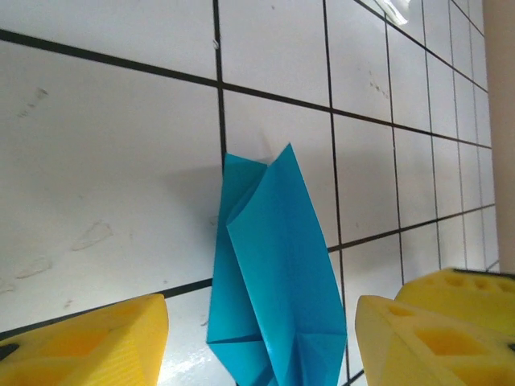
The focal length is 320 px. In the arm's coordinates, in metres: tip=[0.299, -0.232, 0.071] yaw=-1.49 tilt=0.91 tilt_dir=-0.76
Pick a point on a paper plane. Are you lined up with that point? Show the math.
Paper plane: pixel (278, 297)
Spot straight below the gripper: (160, 282)
Error right in the image ≈ 0.051 m
Error up in the image ≈ -0.010 m
Image right, in the arm's axes = (cos(yaw), sin(yaw)) = (cos(-1.49), sin(-1.49)) = (0.081, -0.997)
Image up, in the arm's axes = (-sin(yaw), cos(yaw)) = (0.997, 0.081)
Move = error right · image right + error up · image up = 0.051 · (0.081, -0.997) + (-0.010) · (0.997, 0.081) = (-0.006, -0.052) m
New position = tip + move = (0.299, -0.232) + (-0.006, -0.052) = (0.293, -0.284) m
Length of the move = √((-0.006)² + (-0.052)²) = 0.052 m
Lined up (within 0.02 m)? 0.052 ≥ 0.02, so no
